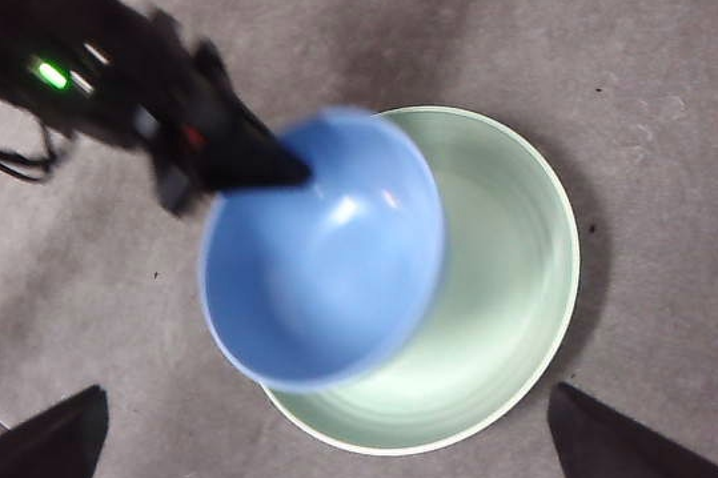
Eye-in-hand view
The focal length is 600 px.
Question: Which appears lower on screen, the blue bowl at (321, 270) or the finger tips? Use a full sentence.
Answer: The finger tips are lower in the camera image.

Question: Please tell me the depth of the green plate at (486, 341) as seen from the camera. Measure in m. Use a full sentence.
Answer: The z-distance from the camera to the green plate at (486, 341) is 0.318 meters.

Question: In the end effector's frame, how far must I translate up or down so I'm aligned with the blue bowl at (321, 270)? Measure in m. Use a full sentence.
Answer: In gripper coordinates, the vertical correction needed to align with the blue bowl at (321, 270) is 0.060 meters down.

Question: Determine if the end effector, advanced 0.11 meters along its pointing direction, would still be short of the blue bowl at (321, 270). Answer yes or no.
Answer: yes

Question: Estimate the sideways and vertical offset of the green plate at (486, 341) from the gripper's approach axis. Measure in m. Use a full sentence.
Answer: Aligning the claw with the green plate at (486, 341) in gripper coordinates takes 0.084 meters right and 0.083 meters down.

